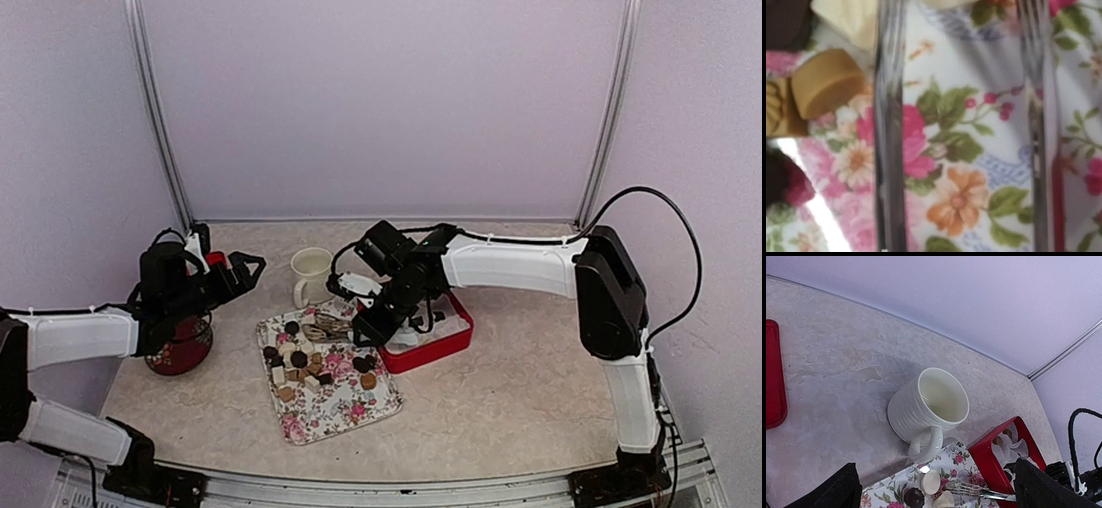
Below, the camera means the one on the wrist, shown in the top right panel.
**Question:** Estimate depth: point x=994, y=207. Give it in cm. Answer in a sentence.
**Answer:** Relative to the camera, point x=994, y=207 sits at a depth of 14.8 cm.

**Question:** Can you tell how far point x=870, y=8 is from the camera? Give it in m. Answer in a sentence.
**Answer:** From the viewpoint of this photo, point x=870, y=8 is 0.144 m away.

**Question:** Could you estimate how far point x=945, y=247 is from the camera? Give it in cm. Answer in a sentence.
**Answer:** The camera sees point x=945, y=247 at a depth of 15.1 cm.

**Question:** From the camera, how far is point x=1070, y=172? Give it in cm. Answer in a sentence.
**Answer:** The distance between the lens and point x=1070, y=172 is 14.3 cm.

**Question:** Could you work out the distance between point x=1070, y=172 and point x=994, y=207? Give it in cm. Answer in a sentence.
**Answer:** Measured point to point, point x=1070, y=172 and point x=994, y=207 are 3.0 cm apart.

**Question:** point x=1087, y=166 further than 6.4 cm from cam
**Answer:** yes

